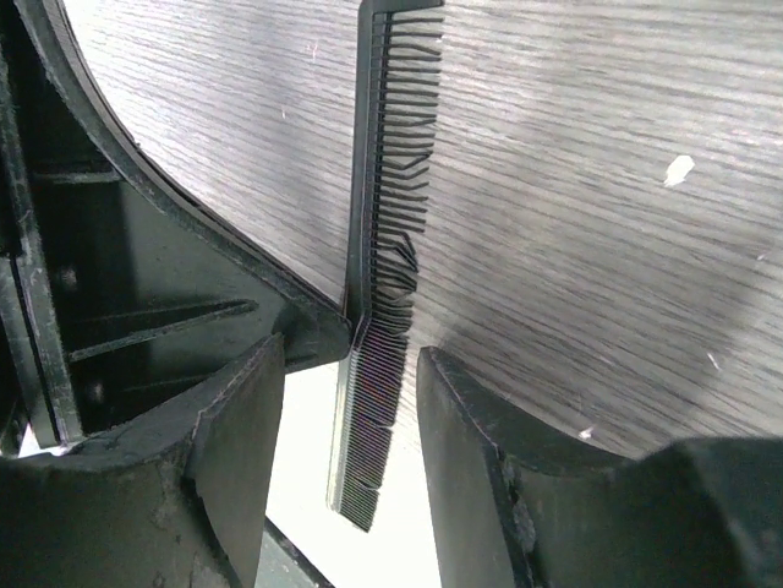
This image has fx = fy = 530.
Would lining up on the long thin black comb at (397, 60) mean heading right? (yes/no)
yes
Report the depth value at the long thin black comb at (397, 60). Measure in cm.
13.5
